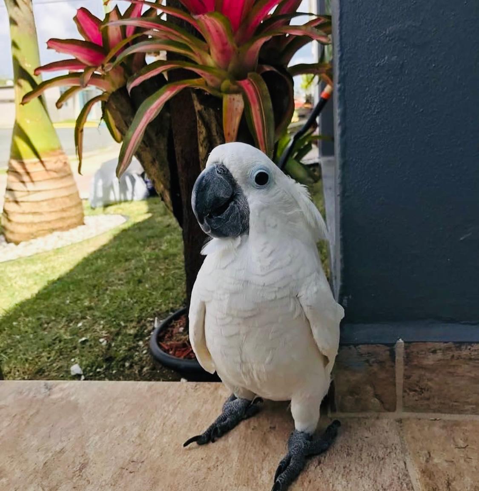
What's the z-distance of the bromeliad plant at pixel (94, 64) from the camera in meters? Format: JSON

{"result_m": 1.49}

I'd like the distance from the camera to point (369, 21). [meters] Format: JSON

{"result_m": 1.22}

camera to point (180, 393) distance pls
[meters] Format: JSON

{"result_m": 1.46}

Let me know the depth of point (368, 62). [meters] Format: JSON

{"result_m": 1.23}

Would point (407, 92) be more than 2.9 m from the camera in this shot? Format: JSON

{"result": false}

